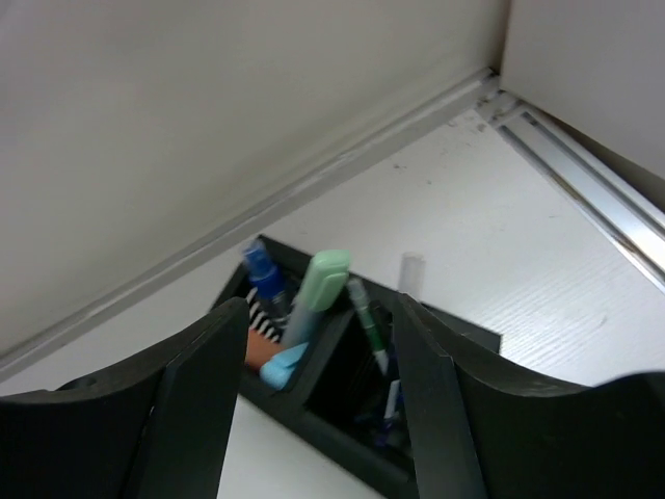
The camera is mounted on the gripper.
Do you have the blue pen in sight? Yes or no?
yes
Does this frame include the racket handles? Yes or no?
no
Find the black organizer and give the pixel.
<312, 416>
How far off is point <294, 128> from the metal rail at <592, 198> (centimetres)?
approx. 31.6 cm
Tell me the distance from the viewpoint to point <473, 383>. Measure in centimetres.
approx. 7.1 cm
